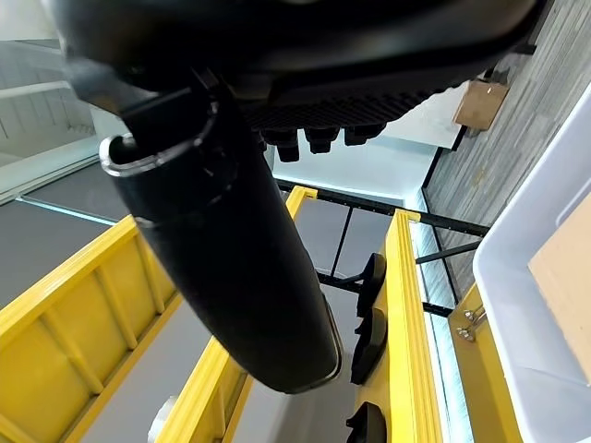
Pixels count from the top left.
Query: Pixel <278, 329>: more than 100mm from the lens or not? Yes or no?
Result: No.
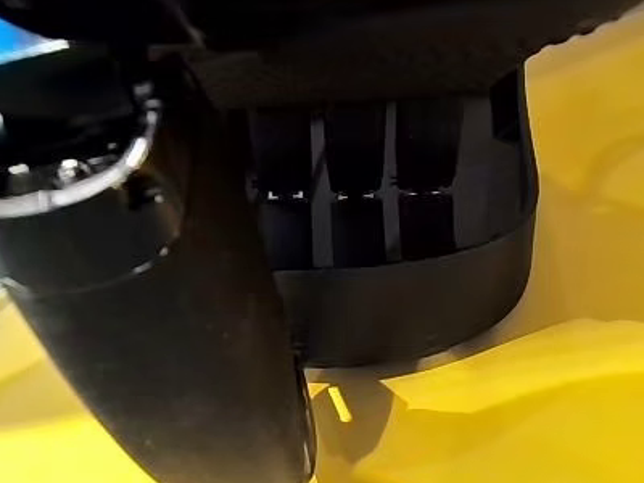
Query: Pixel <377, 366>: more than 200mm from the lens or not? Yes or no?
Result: No.
